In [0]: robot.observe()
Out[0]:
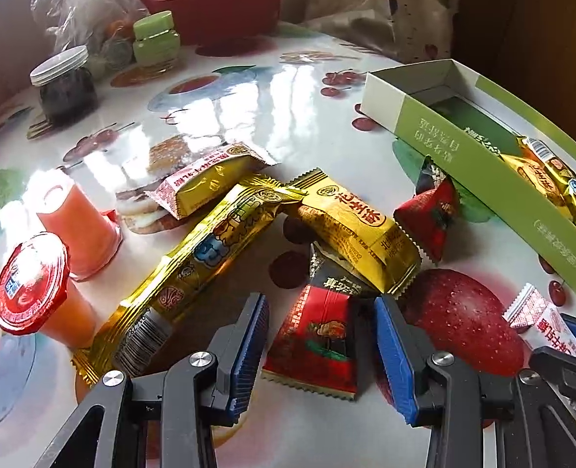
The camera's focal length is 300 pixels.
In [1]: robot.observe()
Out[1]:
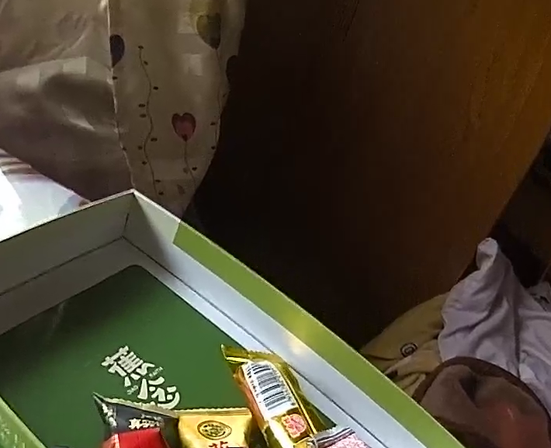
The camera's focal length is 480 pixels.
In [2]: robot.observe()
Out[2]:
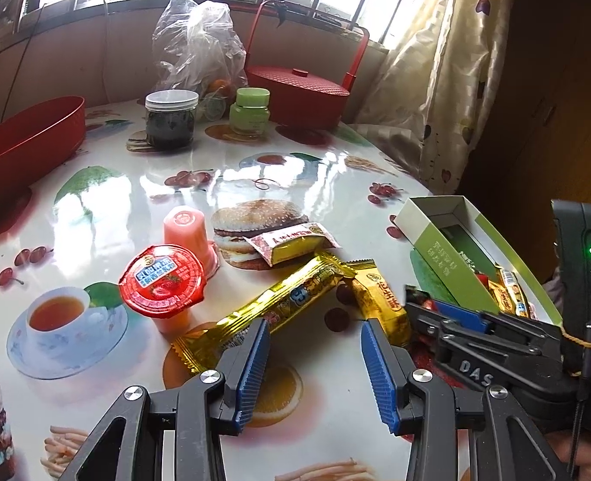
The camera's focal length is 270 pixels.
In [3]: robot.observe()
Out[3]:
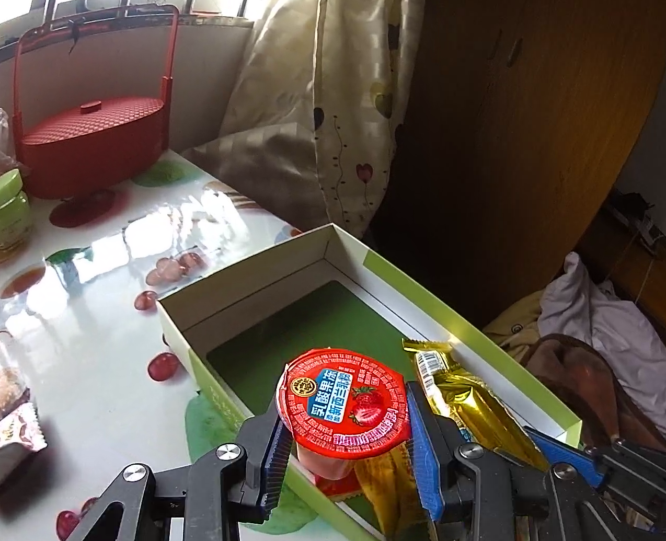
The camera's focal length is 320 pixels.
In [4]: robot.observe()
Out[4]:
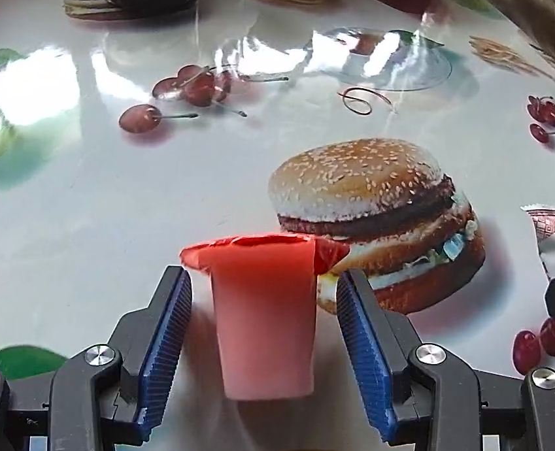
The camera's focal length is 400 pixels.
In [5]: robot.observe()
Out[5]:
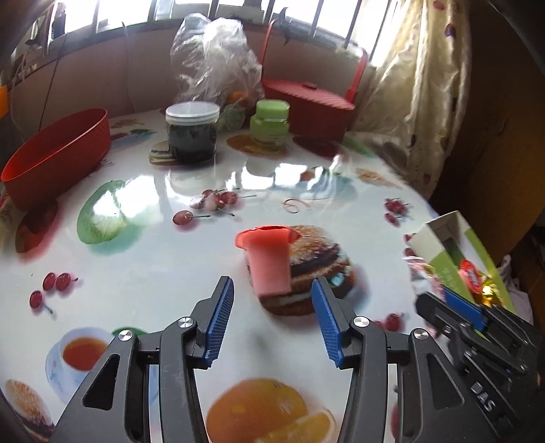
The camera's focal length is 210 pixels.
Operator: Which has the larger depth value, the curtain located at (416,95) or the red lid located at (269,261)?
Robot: the curtain
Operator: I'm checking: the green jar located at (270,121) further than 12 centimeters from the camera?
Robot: yep
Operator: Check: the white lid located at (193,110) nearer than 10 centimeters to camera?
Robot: nope
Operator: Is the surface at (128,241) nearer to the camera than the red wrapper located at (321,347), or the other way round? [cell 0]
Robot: the red wrapper located at (321,347)
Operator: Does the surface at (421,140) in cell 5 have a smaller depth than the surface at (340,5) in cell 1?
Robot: yep
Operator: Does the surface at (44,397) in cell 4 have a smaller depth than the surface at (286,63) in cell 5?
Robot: yep
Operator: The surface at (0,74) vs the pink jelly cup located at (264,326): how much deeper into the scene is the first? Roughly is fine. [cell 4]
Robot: roughly 6 centimeters
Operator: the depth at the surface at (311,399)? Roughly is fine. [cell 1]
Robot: roughly 24 centimeters
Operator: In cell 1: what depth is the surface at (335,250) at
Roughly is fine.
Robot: roughly 98 centimeters
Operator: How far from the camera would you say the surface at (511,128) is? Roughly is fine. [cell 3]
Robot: roughly 66 centimeters
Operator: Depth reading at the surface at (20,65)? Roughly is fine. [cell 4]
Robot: roughly 17 centimeters
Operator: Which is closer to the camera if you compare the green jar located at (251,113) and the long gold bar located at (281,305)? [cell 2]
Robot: the long gold bar
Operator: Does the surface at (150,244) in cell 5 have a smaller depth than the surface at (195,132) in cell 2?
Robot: yep
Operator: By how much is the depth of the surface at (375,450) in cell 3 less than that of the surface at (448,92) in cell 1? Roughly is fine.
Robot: 73 centimeters
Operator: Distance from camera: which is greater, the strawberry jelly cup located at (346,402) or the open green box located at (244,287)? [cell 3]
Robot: the open green box
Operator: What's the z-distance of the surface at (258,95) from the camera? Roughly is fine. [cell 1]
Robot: roughly 90 centimeters
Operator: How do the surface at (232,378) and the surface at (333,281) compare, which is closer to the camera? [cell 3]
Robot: the surface at (232,378)
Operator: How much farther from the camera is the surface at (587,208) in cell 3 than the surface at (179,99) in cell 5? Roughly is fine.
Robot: 35 centimeters
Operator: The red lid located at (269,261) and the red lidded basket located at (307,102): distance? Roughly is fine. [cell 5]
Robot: roughly 31 centimeters
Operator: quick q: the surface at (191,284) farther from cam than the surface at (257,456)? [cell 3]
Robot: yep
